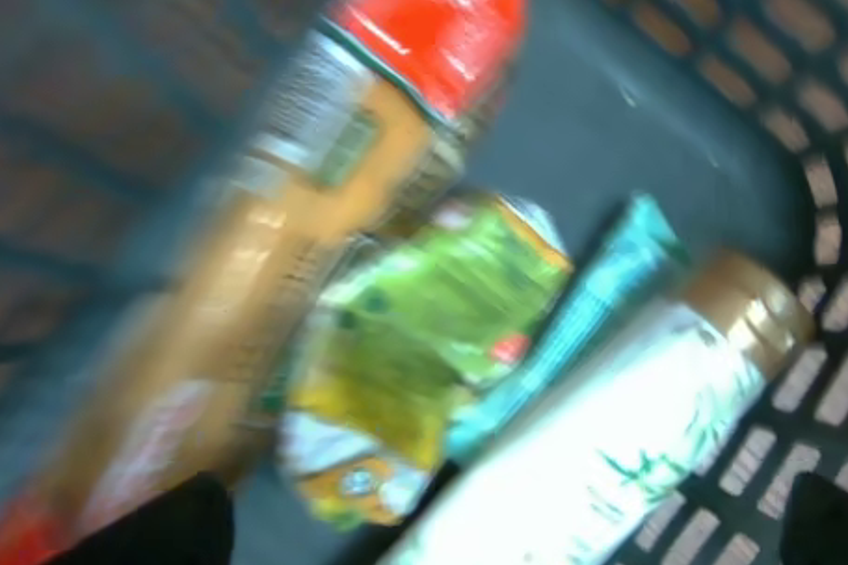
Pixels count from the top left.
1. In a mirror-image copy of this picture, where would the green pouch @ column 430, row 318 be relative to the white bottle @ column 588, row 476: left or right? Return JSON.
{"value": "right"}
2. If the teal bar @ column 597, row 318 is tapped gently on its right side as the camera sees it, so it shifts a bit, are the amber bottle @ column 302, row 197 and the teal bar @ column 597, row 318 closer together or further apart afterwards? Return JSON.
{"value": "closer together"}
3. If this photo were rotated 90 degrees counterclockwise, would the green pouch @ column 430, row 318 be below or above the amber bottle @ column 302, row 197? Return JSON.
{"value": "above"}
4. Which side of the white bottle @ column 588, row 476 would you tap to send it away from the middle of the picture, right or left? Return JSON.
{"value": "left"}
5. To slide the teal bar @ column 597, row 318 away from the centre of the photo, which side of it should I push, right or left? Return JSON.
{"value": "left"}
